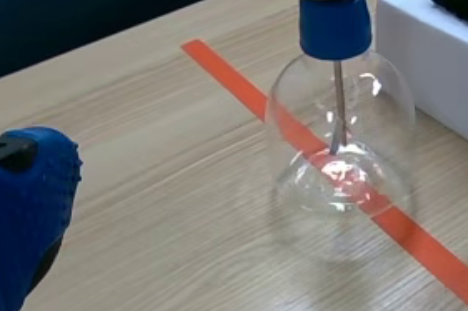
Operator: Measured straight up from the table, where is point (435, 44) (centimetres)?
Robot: Relative to the table, the height of point (435, 44) is 6.3cm.
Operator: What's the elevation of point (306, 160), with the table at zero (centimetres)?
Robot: Measured up from the table, point (306, 160) is at 5.0cm.
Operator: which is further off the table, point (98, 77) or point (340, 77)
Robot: Of point (98, 77) and point (340, 77), point (340, 77) is higher.
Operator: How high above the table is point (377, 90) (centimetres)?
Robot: Relative to the table, the height of point (377, 90) is 8.6cm.
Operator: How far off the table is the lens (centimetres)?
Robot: The lens's height over the table is 30.7cm.
